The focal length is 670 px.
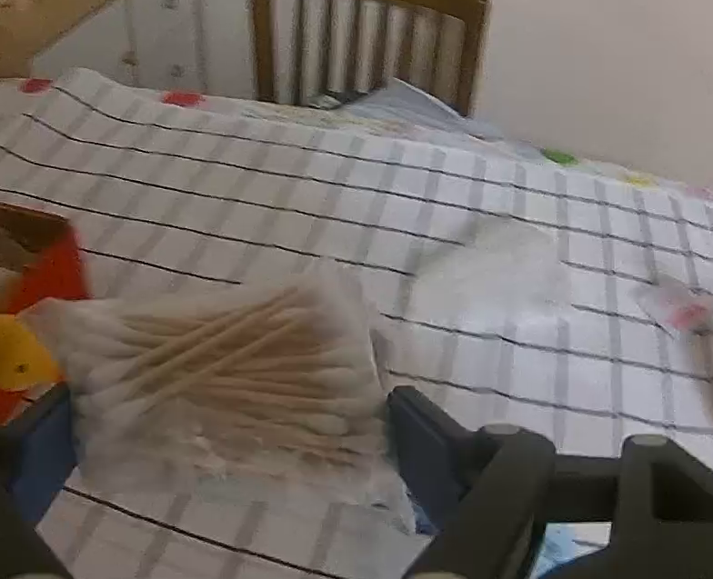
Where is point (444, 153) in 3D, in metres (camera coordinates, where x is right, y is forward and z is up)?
(0.082, 0.611, 0.123)

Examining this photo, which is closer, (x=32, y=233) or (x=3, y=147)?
(x=32, y=233)

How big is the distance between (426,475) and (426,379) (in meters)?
0.298

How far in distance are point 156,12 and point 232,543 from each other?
3.267ft

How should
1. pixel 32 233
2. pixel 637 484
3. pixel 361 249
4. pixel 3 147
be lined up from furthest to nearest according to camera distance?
pixel 3 147, pixel 361 249, pixel 32 233, pixel 637 484

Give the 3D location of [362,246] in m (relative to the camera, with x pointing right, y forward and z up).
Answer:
(0.005, 0.506, 0.032)

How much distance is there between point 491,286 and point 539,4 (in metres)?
0.907

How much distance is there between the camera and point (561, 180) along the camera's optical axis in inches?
23.40

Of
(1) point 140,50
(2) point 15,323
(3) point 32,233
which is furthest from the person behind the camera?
(1) point 140,50

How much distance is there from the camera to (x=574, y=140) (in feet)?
4.330

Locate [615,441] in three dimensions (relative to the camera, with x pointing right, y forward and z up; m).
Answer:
(0.158, 0.382, -0.092)

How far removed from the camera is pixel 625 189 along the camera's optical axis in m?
0.591

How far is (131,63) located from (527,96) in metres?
0.754

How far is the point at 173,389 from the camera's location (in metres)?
0.130

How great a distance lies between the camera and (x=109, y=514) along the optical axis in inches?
12.62

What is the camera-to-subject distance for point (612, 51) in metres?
1.184

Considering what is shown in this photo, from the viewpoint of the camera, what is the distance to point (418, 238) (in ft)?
1.700

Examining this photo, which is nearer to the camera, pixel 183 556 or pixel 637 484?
pixel 637 484

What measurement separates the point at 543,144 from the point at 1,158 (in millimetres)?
1075

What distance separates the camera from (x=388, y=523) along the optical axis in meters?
0.335

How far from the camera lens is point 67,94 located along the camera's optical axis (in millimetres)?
614

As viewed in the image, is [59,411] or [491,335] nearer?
[59,411]

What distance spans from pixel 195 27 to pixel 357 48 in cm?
33.5
